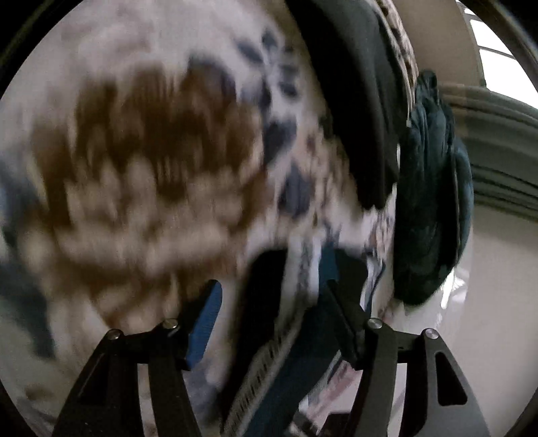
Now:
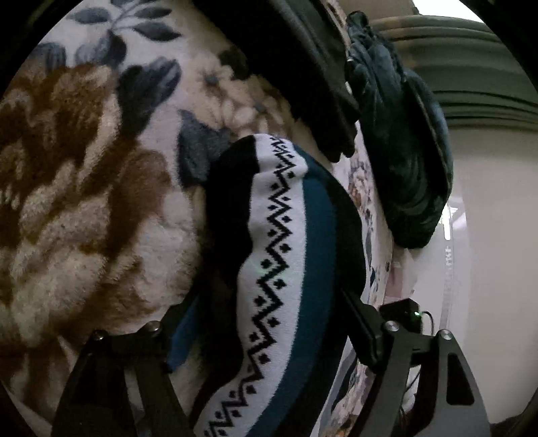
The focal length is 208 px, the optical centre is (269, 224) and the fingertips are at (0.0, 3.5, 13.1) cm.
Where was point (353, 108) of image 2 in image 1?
[394, 174]
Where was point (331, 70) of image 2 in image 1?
[389, 139]
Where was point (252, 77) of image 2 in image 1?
[333, 140]
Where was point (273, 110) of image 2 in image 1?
[338, 167]
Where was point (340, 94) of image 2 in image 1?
[387, 162]
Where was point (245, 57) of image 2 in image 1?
[333, 123]
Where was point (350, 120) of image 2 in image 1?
[389, 182]
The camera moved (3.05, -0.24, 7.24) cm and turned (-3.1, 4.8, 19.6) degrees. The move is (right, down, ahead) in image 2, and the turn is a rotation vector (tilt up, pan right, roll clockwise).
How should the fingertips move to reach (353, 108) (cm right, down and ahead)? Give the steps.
In image 1: (394, 174)
Lens distortion: too large to triangulate
Depth by eye ≈ 22.0 cm
Right of the camera ≈ 10.9 cm
Down from the camera ≈ -14.9 cm
Offset = (right, down, depth) − fingertips = (10.9, -14.9, 22.0) − (0.0, 3.5, 13.1) = (10.9, -18.4, 8.9) cm
Between the fingers? no
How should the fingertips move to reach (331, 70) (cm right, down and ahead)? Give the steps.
In image 1: (389, 139)
Lens distortion: too large to triangulate
Depth by eye ≈ 21.3 cm
Right of the camera ≈ 8.4 cm
Down from the camera ≈ -20.7 cm
Offset = (right, down, depth) − fingertips = (8.4, -20.7, 21.3) − (0.0, 3.5, 13.1) = (8.4, -24.2, 8.2) cm
Between the fingers? no
